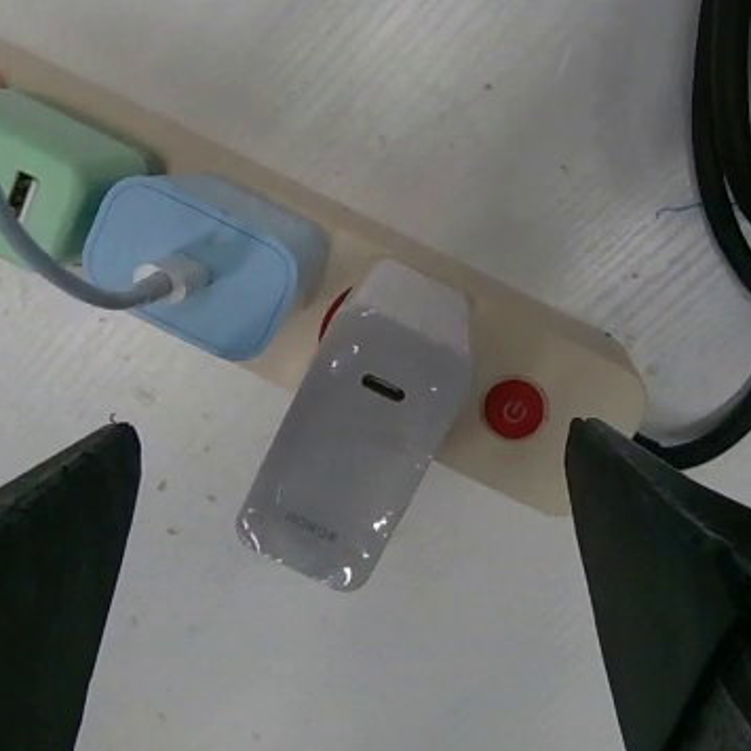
If this photo is mirrored horizontally, which side of the round red switch will the pale blue square charger be on, right or left?
right
Split the photo with one vertical cut so the round red switch and the white rectangular charger plug land in different parts: is the white rectangular charger plug in the right or left part?
left
Sliding the long cream plastic power strip toward the white rectangular charger plug? Push it right or left, as the camera sees it?
left
Suppose a haze effect is added that grows stronger toward the bottom of the picture; which of the round red switch or the pale blue square charger looks hazier?
the round red switch
With y measured upward from the image's bottom edge, is the y of the round red switch greater than the y of the pale blue square charger?
no
If the arm carries something sideways from the long cream plastic power strip to the pale blue square charger, which direction does it move across the picture, right or left?
left
